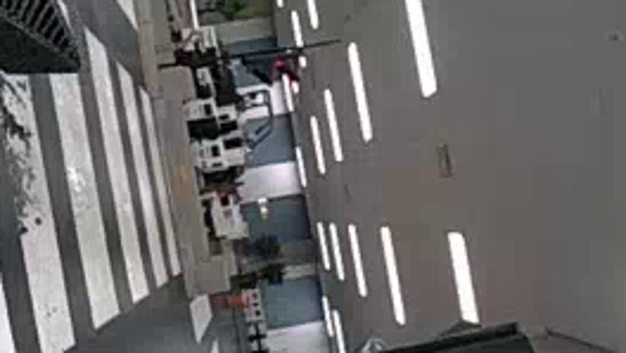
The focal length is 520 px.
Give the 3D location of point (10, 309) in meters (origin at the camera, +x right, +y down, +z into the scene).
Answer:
(-1.289, 0.564, 2.053)

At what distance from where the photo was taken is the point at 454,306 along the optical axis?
4691mm

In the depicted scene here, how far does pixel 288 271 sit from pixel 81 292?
1035.6 centimetres

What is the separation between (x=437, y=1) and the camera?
4063 mm

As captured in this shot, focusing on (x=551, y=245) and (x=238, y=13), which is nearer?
(x=551, y=245)

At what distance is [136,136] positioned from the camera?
17.105 ft

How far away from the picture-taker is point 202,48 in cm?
910.7

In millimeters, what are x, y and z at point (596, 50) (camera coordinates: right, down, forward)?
(1250, -553, 2434)

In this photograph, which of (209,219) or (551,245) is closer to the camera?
(551,245)

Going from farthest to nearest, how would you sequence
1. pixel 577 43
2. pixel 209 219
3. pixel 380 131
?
1. pixel 209 219
2. pixel 380 131
3. pixel 577 43

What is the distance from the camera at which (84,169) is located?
335.5 cm

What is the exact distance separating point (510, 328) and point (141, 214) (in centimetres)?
378.4

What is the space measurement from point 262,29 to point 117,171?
985.9cm

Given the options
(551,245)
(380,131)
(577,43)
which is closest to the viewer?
(577,43)

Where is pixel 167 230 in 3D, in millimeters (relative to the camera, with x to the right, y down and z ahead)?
(-1733, 646, 5953)

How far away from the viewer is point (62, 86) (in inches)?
127.81

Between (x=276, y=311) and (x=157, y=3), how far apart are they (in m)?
8.688

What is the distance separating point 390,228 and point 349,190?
7.477 ft

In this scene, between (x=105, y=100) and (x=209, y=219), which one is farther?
(x=209, y=219)

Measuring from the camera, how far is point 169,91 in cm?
676.9

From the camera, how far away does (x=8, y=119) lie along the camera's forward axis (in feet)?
7.801

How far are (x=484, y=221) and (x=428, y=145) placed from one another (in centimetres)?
111.9

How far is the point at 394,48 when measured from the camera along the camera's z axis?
5.268m
